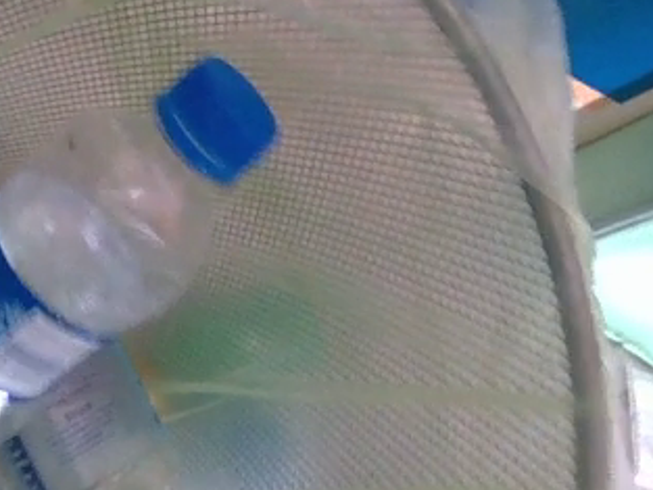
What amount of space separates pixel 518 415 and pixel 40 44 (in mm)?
191

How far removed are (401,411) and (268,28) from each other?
0.407 feet

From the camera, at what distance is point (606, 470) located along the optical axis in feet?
0.686

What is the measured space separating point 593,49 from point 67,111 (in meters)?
0.367

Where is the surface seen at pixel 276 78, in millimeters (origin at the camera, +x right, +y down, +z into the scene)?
(-17, -53, 265)

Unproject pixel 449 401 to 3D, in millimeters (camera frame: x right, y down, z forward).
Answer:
(35, 45, 243)

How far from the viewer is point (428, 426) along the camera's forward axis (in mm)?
246

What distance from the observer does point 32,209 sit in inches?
8.05

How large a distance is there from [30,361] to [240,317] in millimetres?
101

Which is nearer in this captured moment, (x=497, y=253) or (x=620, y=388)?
(x=497, y=253)

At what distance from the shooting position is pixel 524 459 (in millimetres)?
219

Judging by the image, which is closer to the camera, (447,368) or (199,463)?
(447,368)

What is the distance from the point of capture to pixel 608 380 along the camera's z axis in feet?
0.728

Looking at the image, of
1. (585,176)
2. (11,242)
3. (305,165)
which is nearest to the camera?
(11,242)

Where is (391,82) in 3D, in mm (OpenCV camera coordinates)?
(18, -47, 245)

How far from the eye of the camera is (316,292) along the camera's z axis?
288mm

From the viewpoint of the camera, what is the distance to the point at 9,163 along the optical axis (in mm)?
320

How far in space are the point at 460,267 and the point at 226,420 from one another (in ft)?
0.387

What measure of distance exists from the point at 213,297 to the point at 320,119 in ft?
0.292

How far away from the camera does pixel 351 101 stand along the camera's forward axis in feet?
0.839

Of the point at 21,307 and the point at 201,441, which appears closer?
the point at 21,307

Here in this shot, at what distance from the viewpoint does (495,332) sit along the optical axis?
0.236m

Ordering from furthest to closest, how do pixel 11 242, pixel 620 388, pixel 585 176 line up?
pixel 620 388 > pixel 585 176 > pixel 11 242
